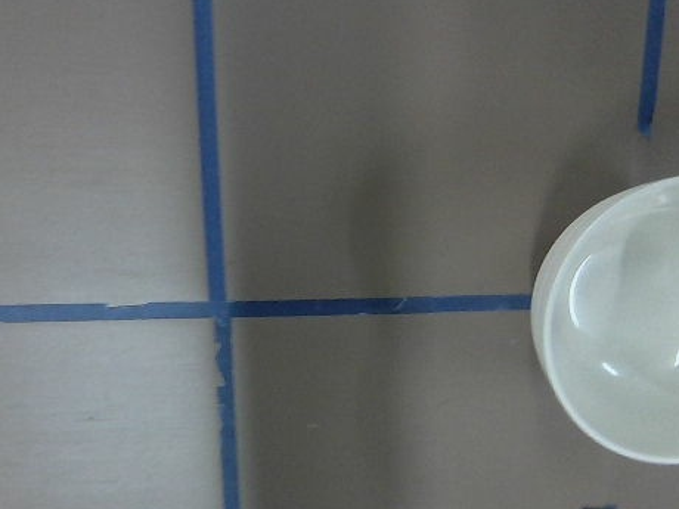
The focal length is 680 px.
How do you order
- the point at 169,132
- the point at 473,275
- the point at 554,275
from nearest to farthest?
the point at 554,275
the point at 169,132
the point at 473,275

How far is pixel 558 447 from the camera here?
0.427 meters

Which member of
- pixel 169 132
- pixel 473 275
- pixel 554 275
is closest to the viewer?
pixel 554 275

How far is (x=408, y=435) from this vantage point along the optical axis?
41.2 cm

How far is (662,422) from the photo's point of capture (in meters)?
0.380

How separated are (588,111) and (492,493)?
23.6cm

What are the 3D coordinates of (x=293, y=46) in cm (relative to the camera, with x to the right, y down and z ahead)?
(-2.5, -11.0, 36.4)

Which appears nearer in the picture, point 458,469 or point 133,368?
point 133,368

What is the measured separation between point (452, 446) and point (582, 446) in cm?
8.3

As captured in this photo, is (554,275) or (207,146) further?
(207,146)

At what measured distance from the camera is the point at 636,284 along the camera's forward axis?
0.408m

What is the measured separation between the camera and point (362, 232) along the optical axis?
0.387m

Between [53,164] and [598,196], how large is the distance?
303mm

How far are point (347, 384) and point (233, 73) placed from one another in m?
0.187

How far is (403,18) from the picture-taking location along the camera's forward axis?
0.369 m

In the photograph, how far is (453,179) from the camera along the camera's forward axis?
388 millimetres

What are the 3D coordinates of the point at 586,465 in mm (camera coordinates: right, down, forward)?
(155, 132, 431)

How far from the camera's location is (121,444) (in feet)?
1.288

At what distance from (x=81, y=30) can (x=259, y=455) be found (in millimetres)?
255

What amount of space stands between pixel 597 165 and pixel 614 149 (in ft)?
0.043

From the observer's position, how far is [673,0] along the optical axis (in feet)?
1.262

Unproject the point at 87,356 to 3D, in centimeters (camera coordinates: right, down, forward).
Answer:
(-14.3, 5.8, 38.1)

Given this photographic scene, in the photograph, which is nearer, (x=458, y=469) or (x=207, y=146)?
(x=207, y=146)
